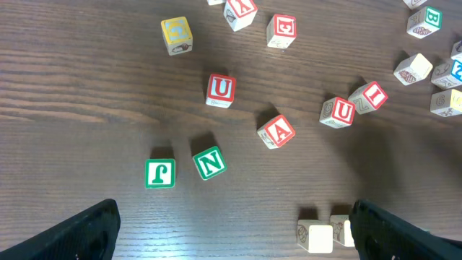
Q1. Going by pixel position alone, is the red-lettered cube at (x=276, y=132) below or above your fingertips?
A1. above

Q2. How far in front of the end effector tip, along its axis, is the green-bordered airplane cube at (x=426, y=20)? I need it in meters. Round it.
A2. 0.32 m

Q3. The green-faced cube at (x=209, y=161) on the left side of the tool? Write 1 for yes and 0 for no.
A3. 1

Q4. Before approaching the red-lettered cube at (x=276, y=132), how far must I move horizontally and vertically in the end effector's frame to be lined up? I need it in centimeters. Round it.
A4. right 5 cm and down 5 cm

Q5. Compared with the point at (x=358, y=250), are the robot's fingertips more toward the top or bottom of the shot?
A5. top

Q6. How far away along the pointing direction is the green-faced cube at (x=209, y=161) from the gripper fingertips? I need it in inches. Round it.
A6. 6 in

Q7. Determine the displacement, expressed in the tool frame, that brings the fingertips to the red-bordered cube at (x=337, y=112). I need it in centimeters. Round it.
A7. right 13 cm, down 4 cm and forward 21 cm

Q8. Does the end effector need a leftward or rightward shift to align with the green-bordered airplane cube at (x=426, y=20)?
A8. right

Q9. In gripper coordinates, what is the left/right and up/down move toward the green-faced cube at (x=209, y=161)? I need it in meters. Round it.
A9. left 0.02 m and down 0.07 m

